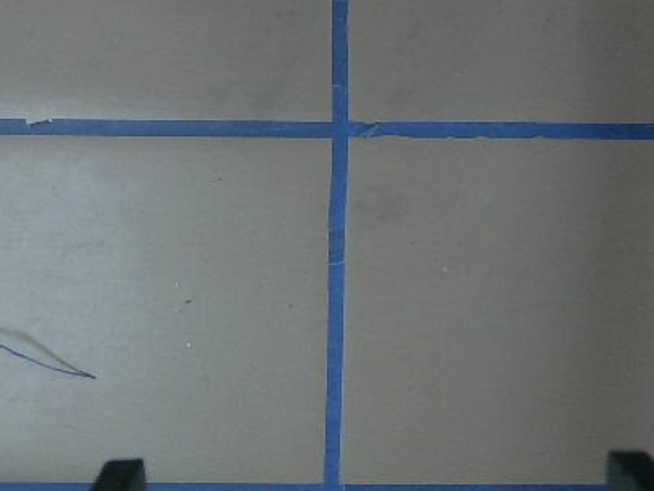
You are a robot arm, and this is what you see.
Query: How far apart, point to point, are the spot at (139, 387) and the spot at (139, 355) in m? Reply in plain English.
Result: It comes to 0.022 m.
Query: How far apart, point to point, are the spot at (156, 387) and the spot at (470, 438) in m? Reply in plain English.
Result: It comes to 0.208 m.
Query: How far apart, point to point, are the spot at (625, 236) and the spot at (604, 452) in m? Reply in plain English.
Result: It comes to 0.147 m.
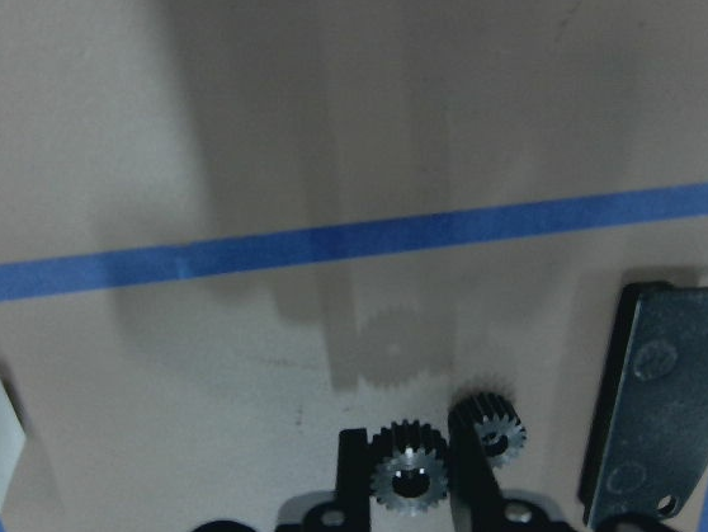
Query: How far apart, point to point, are the spot at (636, 375) and the spot at (102, 377) in m? Reply in plain English.
Result: It comes to 0.152 m.
Query: How far apart, point to point, are the spot at (60, 111) and the spot at (312, 75) in m? Reply in plain English.
Result: It comes to 0.057 m.
Query: How far apart, point to point, are the spot at (669, 6) and the spot at (605, 258) in m? Reply in plain English.
Result: It comes to 0.067 m.
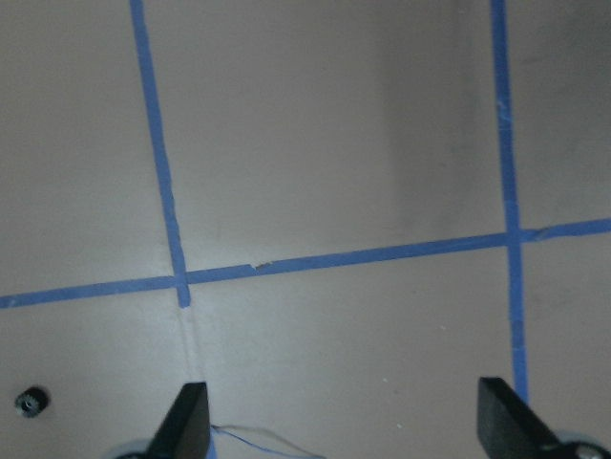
Query: How far apart, point to point, are the spot at (248, 59) and the spot at (226, 272) in m? Reply in plain English.
Result: It comes to 0.154 m.
Query: How far apart, point to point, are the spot at (504, 45) and the spot at (461, 302) in m? Reply in plain English.
Result: It comes to 0.181 m.
Query: How far apart, point to point, are the spot at (16, 433) and the spot at (219, 419) in m? Reply in plain English.
Result: It comes to 0.175 m.
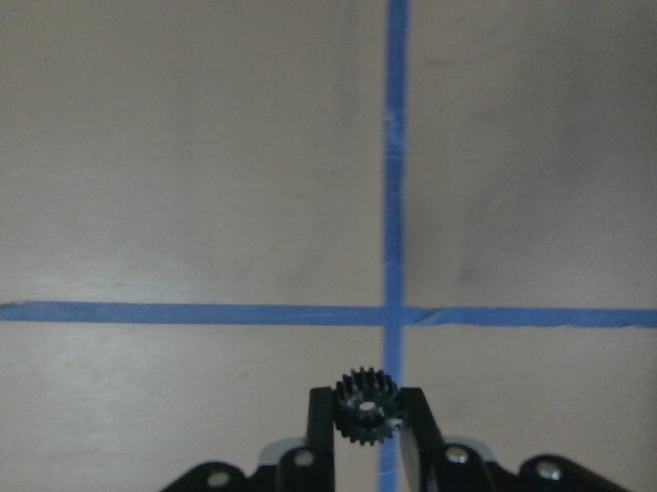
Query: How far apart, point to point, are the spot at (225, 220) and the spot at (619, 149) in m? Reply in plain English.
Result: It comes to 0.194 m.
Query: How far apart, point to point, are the spot at (184, 410) and the spot at (619, 105) in m? Reply in plain English.
Result: It comes to 0.261 m.
Query: How far apart, point to point, are the spot at (206, 426) and the spot at (574, 91) in m? Reply in plain English.
Result: It comes to 0.243 m.
